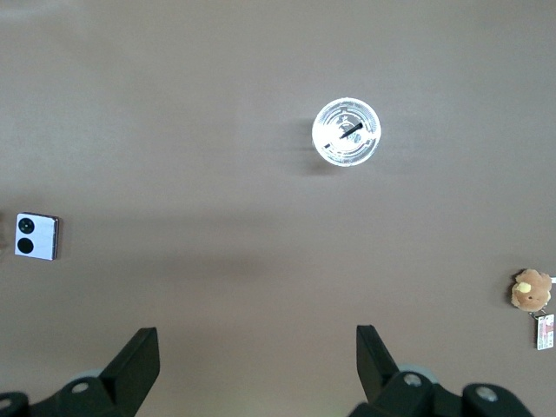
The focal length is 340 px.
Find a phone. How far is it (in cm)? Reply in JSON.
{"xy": [36, 237], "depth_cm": 65.1}
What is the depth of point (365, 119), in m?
0.485
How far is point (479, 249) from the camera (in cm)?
63.6
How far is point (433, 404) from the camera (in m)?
0.097
